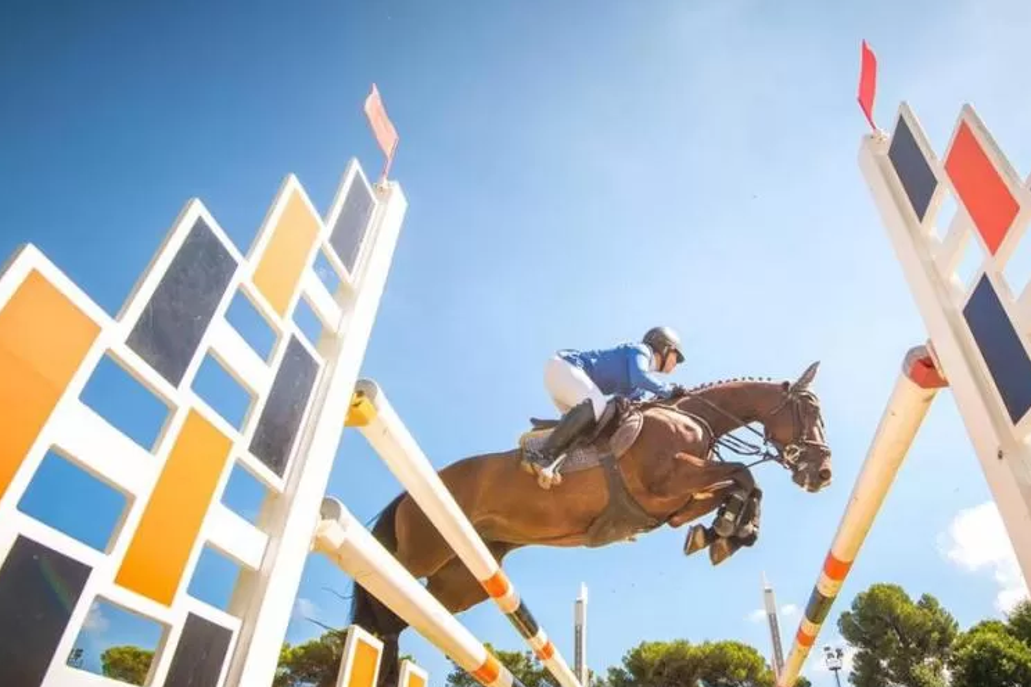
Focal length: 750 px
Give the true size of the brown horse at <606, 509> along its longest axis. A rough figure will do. 2.5 metres
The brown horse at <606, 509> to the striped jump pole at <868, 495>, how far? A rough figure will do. 1.4 metres
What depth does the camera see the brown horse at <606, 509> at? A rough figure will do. 3.8 metres
